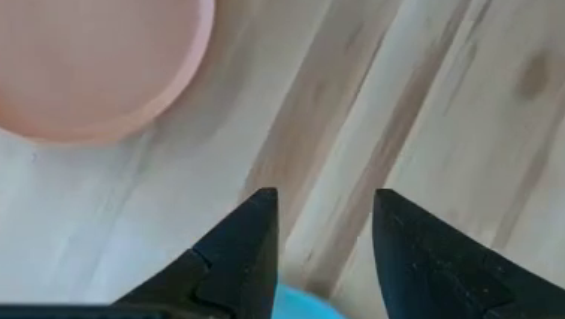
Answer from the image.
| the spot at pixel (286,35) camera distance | 13 in |
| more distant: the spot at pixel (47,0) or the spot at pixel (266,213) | the spot at pixel (47,0) |
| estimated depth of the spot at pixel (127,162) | 13 in |
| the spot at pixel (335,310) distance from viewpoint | 13 in |
